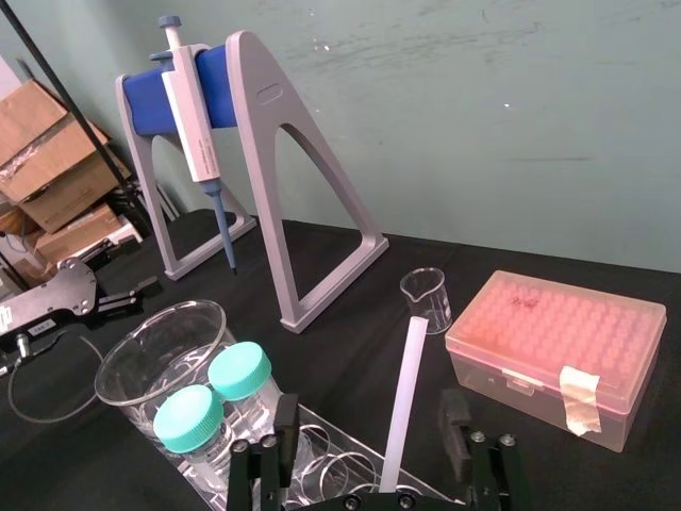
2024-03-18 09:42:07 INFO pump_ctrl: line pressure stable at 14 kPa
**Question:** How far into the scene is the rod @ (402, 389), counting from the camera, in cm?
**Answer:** 16.4 cm

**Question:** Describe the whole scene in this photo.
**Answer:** Lab equipment is laid out on a dark table against a pale green wall, including a pipette hanging on a stand, clear beakers, capped containers and a lidded box with a pink top. Black gripper fingers reach in from the bottom edge, and part of another robotic device is visible at the left. Cardboard boxes are piled up in the background.

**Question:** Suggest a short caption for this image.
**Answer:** A robot gripper hovers over a table of laboratory equipment.

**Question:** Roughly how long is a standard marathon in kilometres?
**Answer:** A standard marathon is about 42.2 kilometres long.

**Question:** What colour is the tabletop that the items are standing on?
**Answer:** Black

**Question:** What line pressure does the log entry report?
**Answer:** 14 kPa

